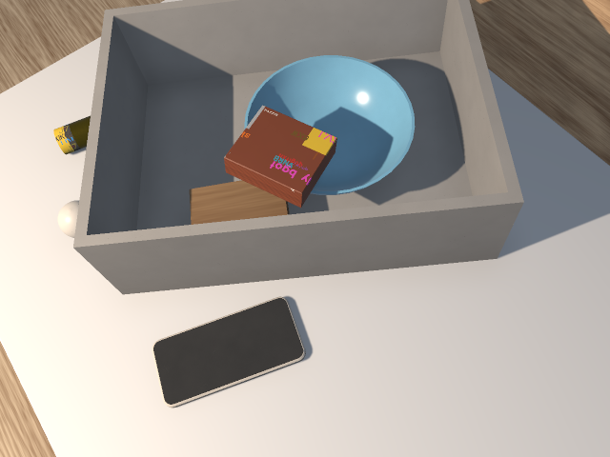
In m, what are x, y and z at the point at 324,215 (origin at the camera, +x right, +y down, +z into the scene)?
(0.017, -0.011, 0.517)

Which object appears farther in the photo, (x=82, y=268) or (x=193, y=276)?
(x=82, y=268)

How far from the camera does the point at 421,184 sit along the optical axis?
65.7cm

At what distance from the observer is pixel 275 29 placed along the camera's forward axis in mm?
693

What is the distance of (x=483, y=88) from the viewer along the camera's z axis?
56.4cm

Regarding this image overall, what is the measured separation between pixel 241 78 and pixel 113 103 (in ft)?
0.60

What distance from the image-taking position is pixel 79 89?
2.546 ft

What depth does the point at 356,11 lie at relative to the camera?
0.68 meters

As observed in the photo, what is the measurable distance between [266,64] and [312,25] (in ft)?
0.28

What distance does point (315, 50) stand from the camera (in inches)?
28.64

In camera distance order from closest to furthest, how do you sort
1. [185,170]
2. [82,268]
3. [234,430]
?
[234,430]
[82,268]
[185,170]

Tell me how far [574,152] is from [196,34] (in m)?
0.46

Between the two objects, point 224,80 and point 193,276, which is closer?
point 193,276

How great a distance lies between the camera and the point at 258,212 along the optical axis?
61.4 cm

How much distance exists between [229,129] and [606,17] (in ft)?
1.68

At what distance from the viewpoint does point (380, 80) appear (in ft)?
2.15

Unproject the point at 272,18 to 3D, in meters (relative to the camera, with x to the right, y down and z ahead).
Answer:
(-0.038, -0.243, 0.678)
